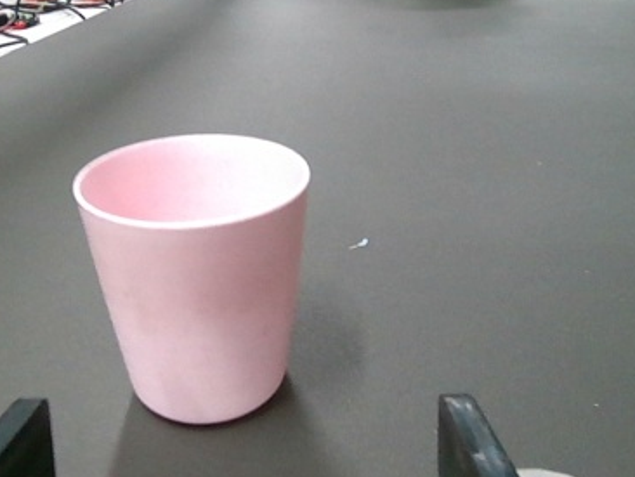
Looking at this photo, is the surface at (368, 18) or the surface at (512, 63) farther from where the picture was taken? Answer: I think the surface at (368, 18).
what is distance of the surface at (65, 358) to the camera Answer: I'd say 26.2 centimetres.
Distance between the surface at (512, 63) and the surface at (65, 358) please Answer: It comes to 57.2 centimetres.
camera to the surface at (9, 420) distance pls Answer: Close to 14.1 centimetres.
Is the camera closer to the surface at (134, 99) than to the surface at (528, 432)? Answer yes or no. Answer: No
